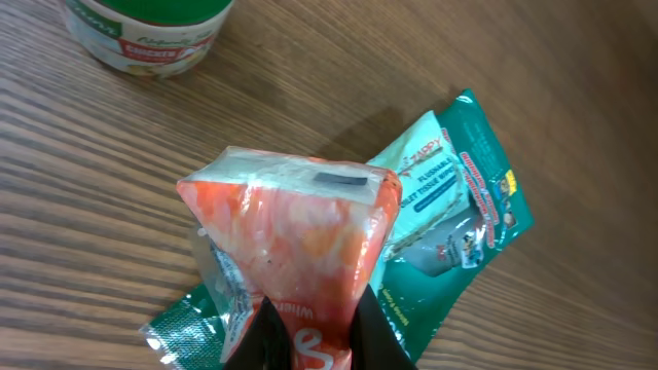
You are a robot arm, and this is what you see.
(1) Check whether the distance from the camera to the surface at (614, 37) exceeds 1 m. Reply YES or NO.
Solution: NO
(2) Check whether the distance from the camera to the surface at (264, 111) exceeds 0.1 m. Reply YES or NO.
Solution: YES
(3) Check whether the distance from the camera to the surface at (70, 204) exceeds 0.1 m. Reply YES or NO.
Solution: YES
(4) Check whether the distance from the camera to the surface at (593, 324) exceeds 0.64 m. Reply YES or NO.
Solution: NO
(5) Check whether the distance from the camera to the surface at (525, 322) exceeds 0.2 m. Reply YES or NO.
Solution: YES
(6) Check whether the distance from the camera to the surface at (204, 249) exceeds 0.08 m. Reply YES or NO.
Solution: YES
